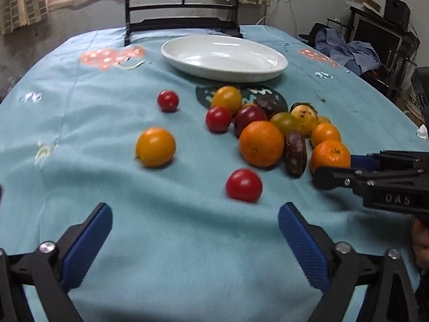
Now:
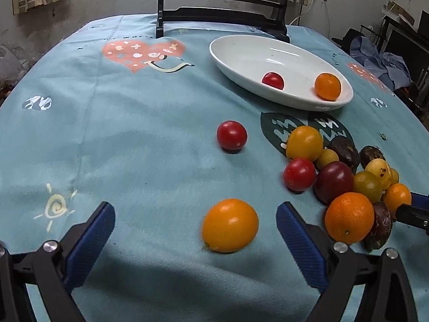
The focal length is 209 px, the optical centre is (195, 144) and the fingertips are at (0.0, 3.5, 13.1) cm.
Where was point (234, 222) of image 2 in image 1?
[155, 140]
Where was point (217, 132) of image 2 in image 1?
[157, 99]
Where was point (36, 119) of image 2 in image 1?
[30, 107]
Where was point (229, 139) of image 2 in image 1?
[165, 102]
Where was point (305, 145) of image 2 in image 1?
[224, 99]
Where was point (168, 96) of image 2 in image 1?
[127, 83]
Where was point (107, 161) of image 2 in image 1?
[81, 125]
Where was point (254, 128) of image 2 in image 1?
[189, 97]
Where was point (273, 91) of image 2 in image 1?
[207, 69]
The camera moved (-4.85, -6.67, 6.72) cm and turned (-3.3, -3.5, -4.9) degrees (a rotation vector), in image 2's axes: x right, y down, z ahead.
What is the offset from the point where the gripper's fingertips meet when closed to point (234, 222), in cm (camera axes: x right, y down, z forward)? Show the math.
Same point in image 1: (155, 140)
Lens distortion: small
Without the rotation = (155, 140) rotated by (3.3, 3.5, 4.9) degrees = (169, 125)
Parallax in y = 125 − 222 = -97 px
Pixels from centre = 125 − 144 = -19 px
Depth = (focal length × move down − pixels from centre × move ahead) / parallax = (209 × (-6.67) − (-19) × 6.72) / (-97) = (-1394.03 − (-127.68)) / (-97) = -1266.35 / (-97) = 13.1 cm
Right of the camera ≈ 2.6 cm
Down from the camera ≈ 5.1 cm
From the fingertips = (right, down, depth) − fingertips = (2.6, 5.1, 13.1) − (0.0, 3.5, 13.1) = (2.6, 1.6, 0.0) cm
Between the fingers? maybe
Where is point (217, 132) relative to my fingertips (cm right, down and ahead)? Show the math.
Same point in image 1: (157, 99)
Lens distortion: small
Without the rotation = (157, 99) rotated by (3.3, 3.5, 4.9) degrees = (174, 84)
Parallax in y = 84 − 132 = -48 px
Pixels from centre = 84 − 144 = -60 px
Depth = (focal length × move down − pixels from centre × move ahead) / parallax = (209 × (-6.67) − (-60) × 6.72) / (-48) = (-1394.03 − (-403.2)) / (-48) = -990.83 / (-48) = 20.6 cm
Right of the camera = (x − centre x) × depth / focal length = (217 − 195) × 20.6 / 209 = 2.2 cm
Down from the camera = (y − centre y) × depth / focal length = (132 − 144) × 20.6 / 209 = -1.2 cm
From the fingertips = (right, down, depth) − fingertips = (2.2, -1.2, 20.6) − (0.0, 3.5, 13.1) = (2.2, -4.7, 7.5) cm
Between the fingers? no
